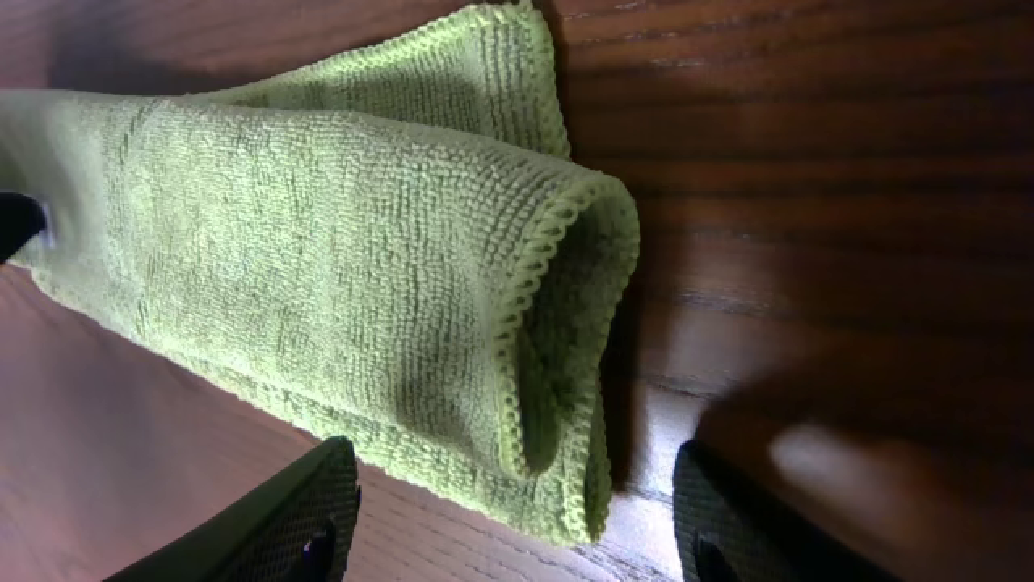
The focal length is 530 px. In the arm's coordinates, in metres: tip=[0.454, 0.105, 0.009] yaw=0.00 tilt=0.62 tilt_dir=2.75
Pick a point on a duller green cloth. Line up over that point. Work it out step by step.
Duller green cloth: pixel (340, 233)
Spot straight below the gripper: (527, 467)
Offset right in the picture ≈ -0.038 m
Offset up in the picture ≈ 0.043 m
Picture right, in the arm's axes = (cos(yaw), sin(yaw)) = (cos(0.00), sin(0.00)) = (1.000, 0.000)
Picture up, in the arm's axes = (-sin(yaw), cos(yaw)) = (0.000, 1.000)
Move = offset right * picture right + offset up * picture up = -0.038 * (1.000, 0.000) + 0.043 * (0.000, 1.000) = (-0.038, 0.043) m
Goal = tip + move = (0.454, 0.105) + (-0.038, 0.043) = (0.416, 0.148) m
Length of the move = sqrt((-0.038)^2 + 0.043^2) = 0.057 m
Lined up before moving (within 0.02 m)? 0.057 >= 0.02, so no
